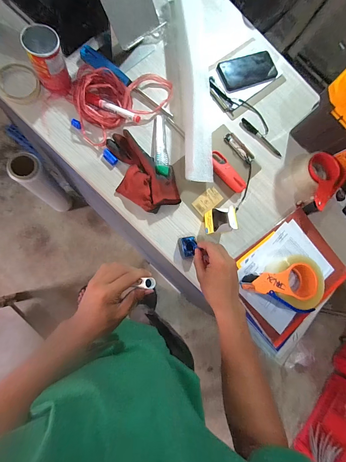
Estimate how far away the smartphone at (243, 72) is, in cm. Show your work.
Opposite edges: (219, 78), (274, 63)
Actual size across the view ≈ 15.7 cm
Apparent size = √((274 − 219)² + (78 − 63)²) = 57 px
Focal length ≈ 230 px
Distance = focal length × actual size / apparent size = 230 × 15.7 / 57 = 63.4 cm
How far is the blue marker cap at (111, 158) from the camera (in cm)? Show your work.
Opposite edges: (103, 150), (116, 164)
Actual size across the view ≈ 4.4 cm
Apparent size = √((116 − 103)² + (164 − 150)²) = 19 px
Distance = focal length × actual size / apparent size = 230 × 4.4 / 19 = 53.3 cm
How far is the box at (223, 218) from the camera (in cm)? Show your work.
Opposite edges: (204, 222), (236, 217)
Actual size across the view ≈ 7.6 cm
Apparent size = √((236 − 204)² + (222 − 217)²) = 32 px
Distance = focal length × actual size / apparent size = 230 × 7.6 / 32 = 54.6 cm
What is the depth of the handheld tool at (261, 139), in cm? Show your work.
Opposite edges: (241, 120), (281, 157)
Actual size across the view ≈ 14.6 cm
Apparent size = √((281 − 241)² + (157 − 120)²) = 54 px
Distance = focal length × actual size / apparent size = 230 × 14.6 / 54 = 62.2 cm
